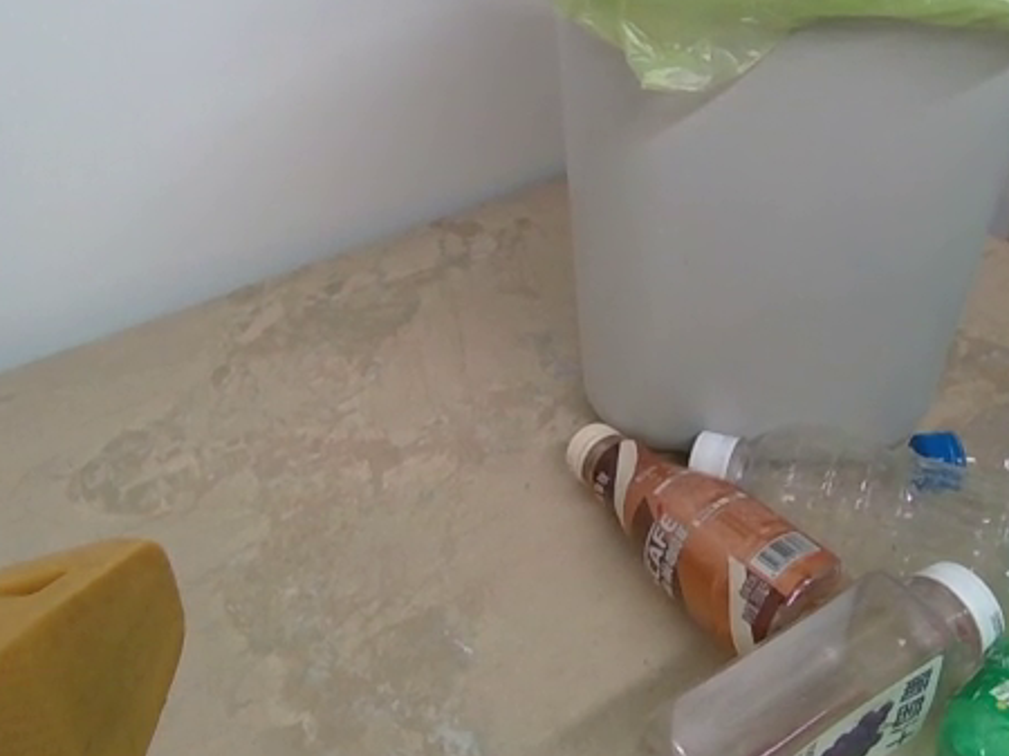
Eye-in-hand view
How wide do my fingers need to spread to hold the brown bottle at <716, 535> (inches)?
Roughly 2.2in.

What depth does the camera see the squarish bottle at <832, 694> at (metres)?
Roughly 0.312m.

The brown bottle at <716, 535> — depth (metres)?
Roughly 0.375m.

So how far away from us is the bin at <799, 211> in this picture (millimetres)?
Roughly 386mm.

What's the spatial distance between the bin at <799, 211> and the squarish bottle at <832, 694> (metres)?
Roughly 0.191m.

